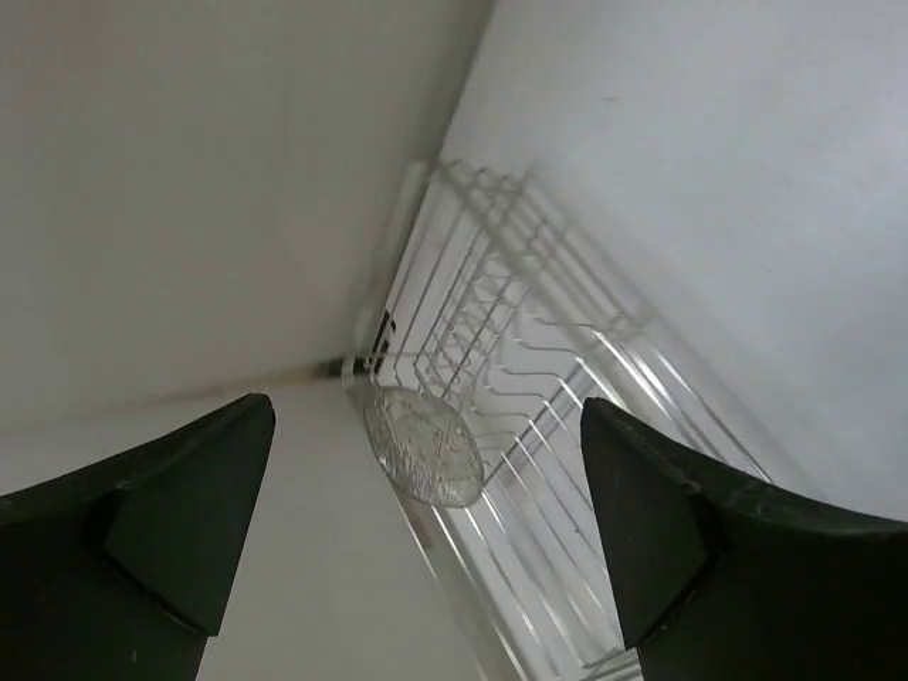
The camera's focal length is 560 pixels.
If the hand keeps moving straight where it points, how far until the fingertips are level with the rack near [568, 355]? 0.228 meters.
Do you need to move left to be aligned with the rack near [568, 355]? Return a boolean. False
